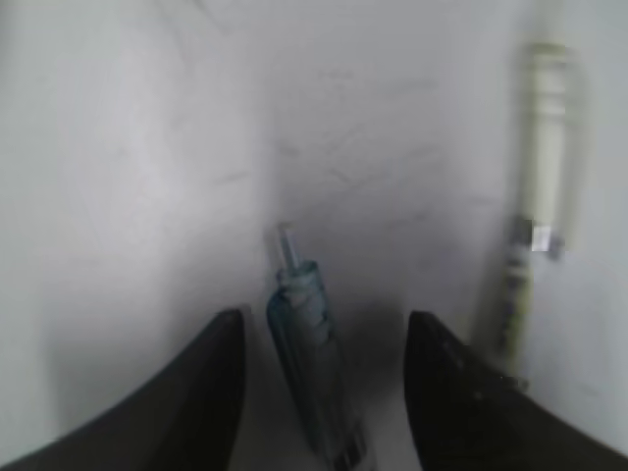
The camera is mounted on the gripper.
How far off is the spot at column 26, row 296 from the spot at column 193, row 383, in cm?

Taking depth into account, the spot at column 193, row 383 and the spot at column 26, row 296 are 5.7 cm apart.

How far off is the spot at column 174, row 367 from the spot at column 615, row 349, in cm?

Taking depth into account, the spot at column 615, row 349 and the spot at column 174, row 367 are 12.0 cm apart.

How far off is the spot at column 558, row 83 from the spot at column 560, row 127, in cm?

Taking depth into account, the spot at column 560, row 127 and the spot at column 558, row 83 are 1.1 cm apart.

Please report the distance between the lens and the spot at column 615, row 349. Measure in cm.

The distance from the camera to the spot at column 615, row 349 is 13.6 cm.

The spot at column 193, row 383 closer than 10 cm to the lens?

yes

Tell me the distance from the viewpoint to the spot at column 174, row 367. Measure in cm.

The range from the camera to the spot at column 174, row 367 is 9.0 cm.

